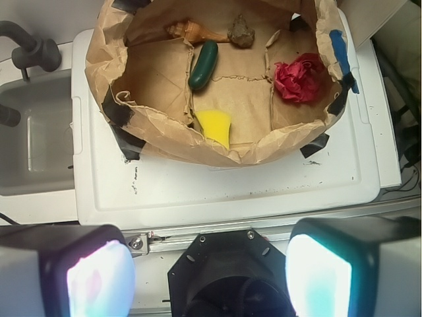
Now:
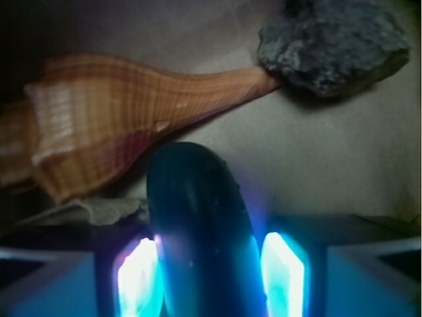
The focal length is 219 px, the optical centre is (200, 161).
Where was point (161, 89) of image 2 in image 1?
[206, 31]
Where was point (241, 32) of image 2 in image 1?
[226, 28]
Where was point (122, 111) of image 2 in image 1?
[199, 31]
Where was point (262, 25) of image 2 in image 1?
[230, 28]
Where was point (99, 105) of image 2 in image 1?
[196, 28]
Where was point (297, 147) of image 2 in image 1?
[228, 54]
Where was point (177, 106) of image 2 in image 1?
[207, 35]
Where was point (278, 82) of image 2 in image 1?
[229, 40]
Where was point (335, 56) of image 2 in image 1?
[234, 33]
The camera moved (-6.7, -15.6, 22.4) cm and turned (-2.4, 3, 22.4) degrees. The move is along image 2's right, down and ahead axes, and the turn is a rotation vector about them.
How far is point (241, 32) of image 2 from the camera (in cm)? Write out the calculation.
Match in image 1: (226, 28)
Lens distortion: small
Without the rotation = (226, 28) rotated by (2.4, -3, -22.4) degrees = (159, 17)
Parallax in x = 159 - 241 = -82 px
Pixels from centre = 159 - 200 = -41 px
Depth = (focal length * move right - pixels from centre * move ahead) / parallax = (219 * (-6.7) - (-41) * 22.4) / (-82) = (-1467.3 - (-918.4)) / (-82) = -548.9 / (-82) = 6.7 cm
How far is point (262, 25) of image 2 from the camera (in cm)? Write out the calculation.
Match in image 1: (230, 28)
Lens distortion: too large to triangulate
Depth by eye: about 6.0 cm
